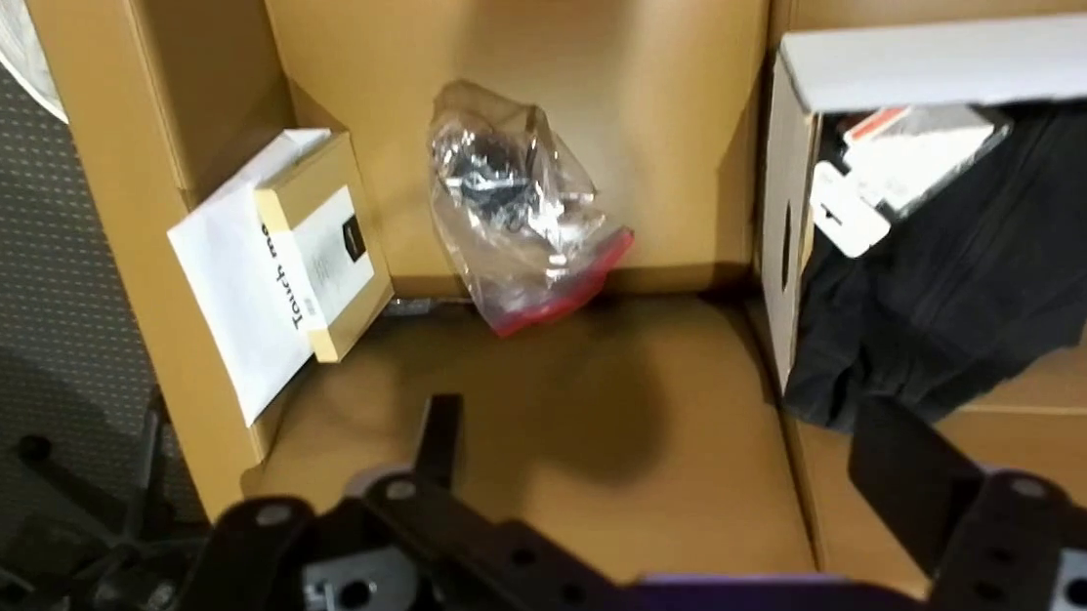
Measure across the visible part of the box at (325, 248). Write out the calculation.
Physical size ≈ 22.1 cm
Endpoints: (299, 161), (354, 342)
Size in pixels = √((354 − 299)² + (342 − 161)²) = 189 px
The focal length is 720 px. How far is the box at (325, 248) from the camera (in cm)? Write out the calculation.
Distance = focal length × physical size / size in pixels = 720 × 22.1 / 189 = 84.2 cm
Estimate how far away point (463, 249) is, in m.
0.80
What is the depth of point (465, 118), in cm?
81.1
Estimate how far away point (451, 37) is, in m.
0.82
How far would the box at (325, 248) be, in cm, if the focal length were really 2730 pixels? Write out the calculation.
Distance = focal length × physical size / size in pixels = 2730 × 22.1 / 189 = 319.2 cm
